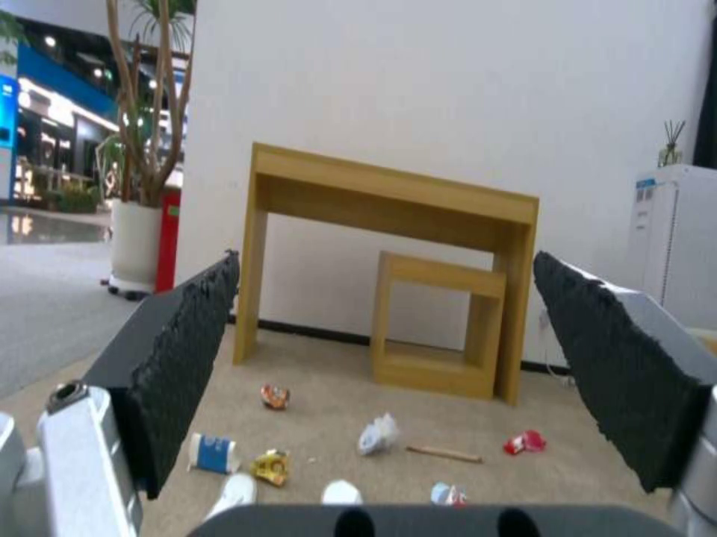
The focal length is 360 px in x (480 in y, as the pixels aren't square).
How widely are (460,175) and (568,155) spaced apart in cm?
72.8

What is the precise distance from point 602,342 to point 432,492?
3.272 feet

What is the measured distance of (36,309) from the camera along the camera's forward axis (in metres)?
1.819

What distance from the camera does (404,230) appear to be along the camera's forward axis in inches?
76.85

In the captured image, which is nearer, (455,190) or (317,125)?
(455,190)

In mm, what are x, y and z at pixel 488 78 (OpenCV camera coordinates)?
(810, -893, 2243)

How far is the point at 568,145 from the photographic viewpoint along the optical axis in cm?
230.1

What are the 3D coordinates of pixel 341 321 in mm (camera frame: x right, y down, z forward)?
(-105, 244, 2221)

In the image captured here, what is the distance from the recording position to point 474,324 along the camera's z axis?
6.337 ft

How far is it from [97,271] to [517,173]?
3.268m

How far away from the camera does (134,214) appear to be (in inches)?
87.38

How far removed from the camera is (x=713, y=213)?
1766mm

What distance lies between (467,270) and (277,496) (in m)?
1.162

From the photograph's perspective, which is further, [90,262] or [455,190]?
[90,262]

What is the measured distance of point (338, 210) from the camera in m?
1.860

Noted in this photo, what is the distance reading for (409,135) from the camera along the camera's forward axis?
222.2cm

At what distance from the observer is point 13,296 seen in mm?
1964

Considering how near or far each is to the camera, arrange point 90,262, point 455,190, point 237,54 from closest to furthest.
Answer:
point 455,190
point 237,54
point 90,262

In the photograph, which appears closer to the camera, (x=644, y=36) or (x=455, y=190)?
(x=455, y=190)

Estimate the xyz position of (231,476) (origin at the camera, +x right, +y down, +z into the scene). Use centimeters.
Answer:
(-31.0, 38.0, 87.2)

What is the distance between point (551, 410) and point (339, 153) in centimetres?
154.7

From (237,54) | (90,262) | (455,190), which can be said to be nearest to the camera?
(455,190)

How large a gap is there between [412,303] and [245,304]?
3.419ft
